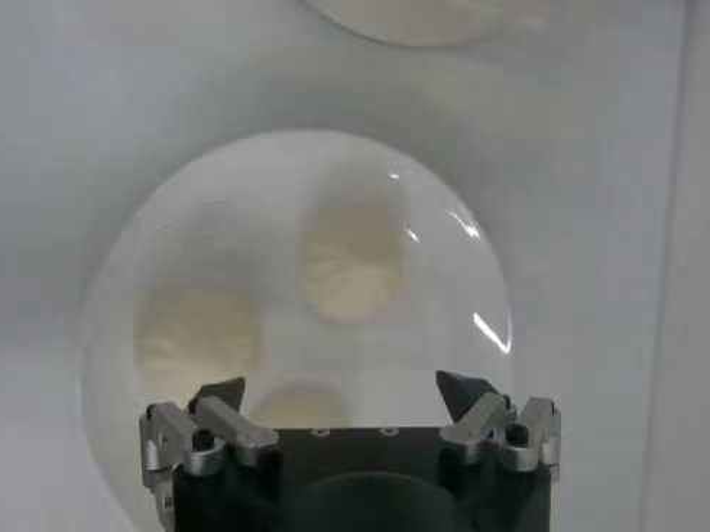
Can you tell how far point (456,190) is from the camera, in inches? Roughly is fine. 15 inches
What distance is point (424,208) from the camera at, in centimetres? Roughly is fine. 36 centimetres
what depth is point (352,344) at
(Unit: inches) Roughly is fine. 14 inches
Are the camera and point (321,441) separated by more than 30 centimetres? no
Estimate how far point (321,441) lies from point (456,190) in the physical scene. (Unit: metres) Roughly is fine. 0.28 metres
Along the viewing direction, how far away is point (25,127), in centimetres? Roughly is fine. 28 centimetres
